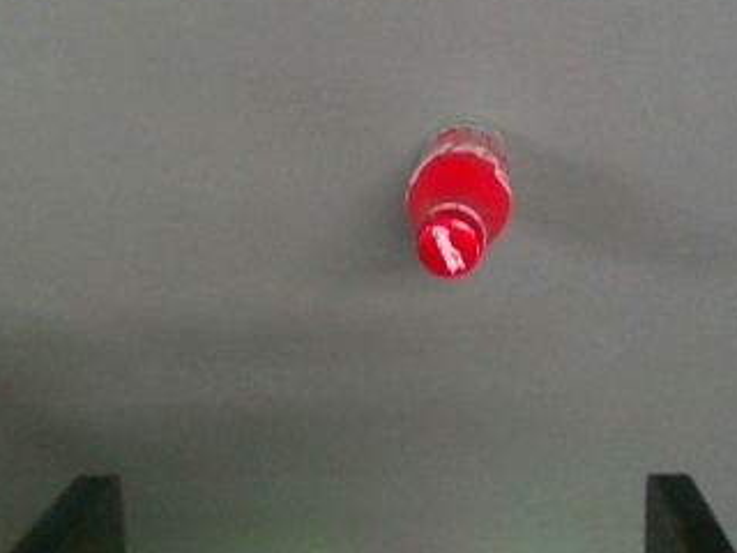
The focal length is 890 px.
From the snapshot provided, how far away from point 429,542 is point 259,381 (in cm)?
16.3

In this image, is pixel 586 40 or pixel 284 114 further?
pixel 284 114

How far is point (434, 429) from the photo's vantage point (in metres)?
0.602

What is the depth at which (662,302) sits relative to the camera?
21.83 inches

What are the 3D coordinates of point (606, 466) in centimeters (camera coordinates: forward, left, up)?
(59.5, -15.9, -12.6)

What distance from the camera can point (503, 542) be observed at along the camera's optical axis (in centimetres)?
62.3

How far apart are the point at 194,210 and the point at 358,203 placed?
105mm

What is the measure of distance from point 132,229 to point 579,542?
1.198ft

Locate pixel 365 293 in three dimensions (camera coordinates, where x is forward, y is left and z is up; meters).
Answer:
(0.578, 0.001, -0.010)

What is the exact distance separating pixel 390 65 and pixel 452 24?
45 mm

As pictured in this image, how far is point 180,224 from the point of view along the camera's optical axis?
0.579 metres

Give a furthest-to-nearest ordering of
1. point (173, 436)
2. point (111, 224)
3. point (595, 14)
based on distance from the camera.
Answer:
1. point (173, 436)
2. point (111, 224)
3. point (595, 14)

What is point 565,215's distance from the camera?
1.787 ft

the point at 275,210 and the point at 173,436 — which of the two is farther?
the point at 173,436

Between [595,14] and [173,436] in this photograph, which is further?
[173,436]

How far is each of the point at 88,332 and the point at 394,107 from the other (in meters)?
0.257

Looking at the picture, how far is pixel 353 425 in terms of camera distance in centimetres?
60.9

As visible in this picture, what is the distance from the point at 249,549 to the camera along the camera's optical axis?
649 millimetres

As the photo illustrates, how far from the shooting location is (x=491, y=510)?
0.616 metres

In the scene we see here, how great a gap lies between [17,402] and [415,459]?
0.276 meters

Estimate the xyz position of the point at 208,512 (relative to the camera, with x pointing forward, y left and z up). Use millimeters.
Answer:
(644, 110, -162)

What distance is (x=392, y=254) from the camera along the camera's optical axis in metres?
0.567

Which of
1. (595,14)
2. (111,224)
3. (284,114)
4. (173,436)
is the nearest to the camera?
(595,14)
